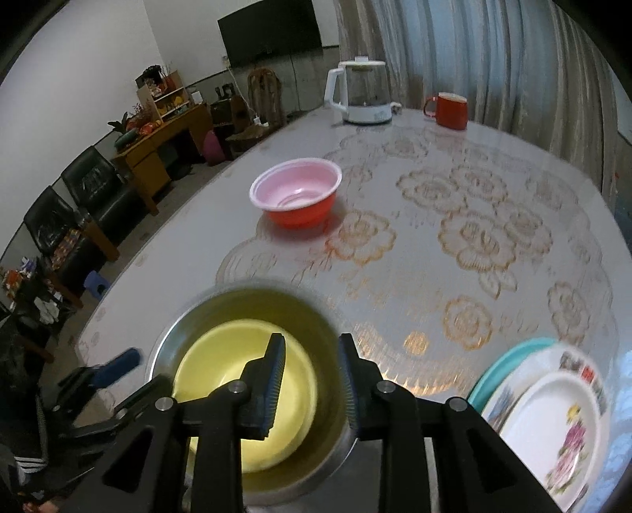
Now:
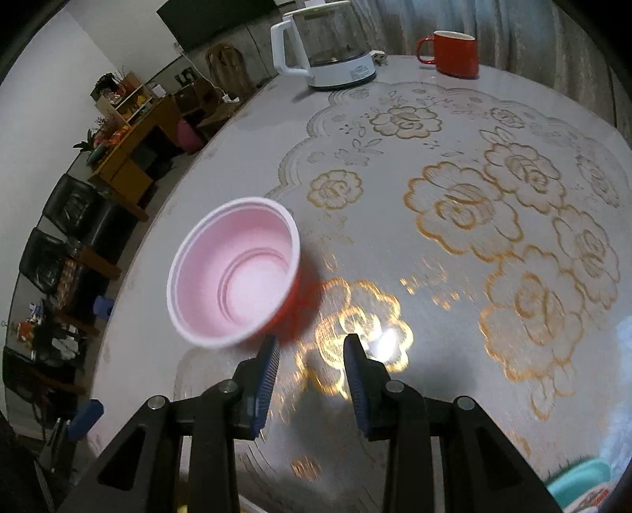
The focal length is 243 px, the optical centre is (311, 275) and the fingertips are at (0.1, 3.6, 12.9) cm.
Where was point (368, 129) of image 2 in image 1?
[380, 150]
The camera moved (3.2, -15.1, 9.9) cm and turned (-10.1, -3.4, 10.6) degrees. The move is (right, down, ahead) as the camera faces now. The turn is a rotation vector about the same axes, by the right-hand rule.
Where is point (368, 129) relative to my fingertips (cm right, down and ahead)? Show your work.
Match in image 1: (380, 150)
Lens distortion: too large to triangulate
Estimated depth ≈ 25.6 cm
Right of the camera ≈ 7.0 cm
Down from the camera ≈ -18.2 cm
Offset = (right, down, depth) − fingertips = (7.0, -18.2, 25.6) − (0.1, 3.6, 12.9) = (6.9, -21.8, 12.7) cm
If I closed now, would that point be between the fingertips? no
